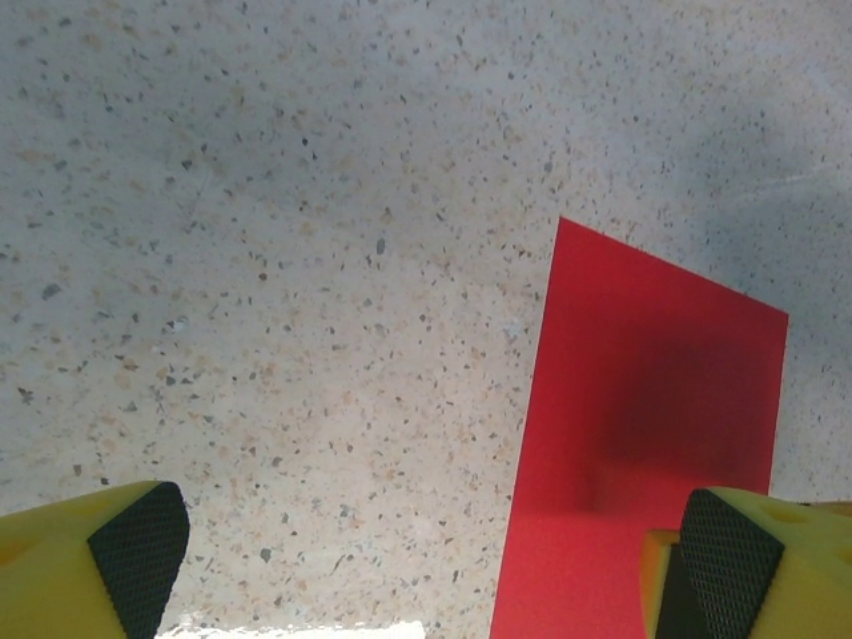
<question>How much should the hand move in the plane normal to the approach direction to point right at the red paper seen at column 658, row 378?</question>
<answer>Right: 0.109 m and down: 0.067 m</answer>
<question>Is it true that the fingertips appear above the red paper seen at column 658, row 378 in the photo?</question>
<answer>No</answer>
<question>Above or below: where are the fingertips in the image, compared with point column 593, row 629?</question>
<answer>Above</answer>
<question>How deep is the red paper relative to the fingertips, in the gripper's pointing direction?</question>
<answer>Approximately 0.144 m</answer>
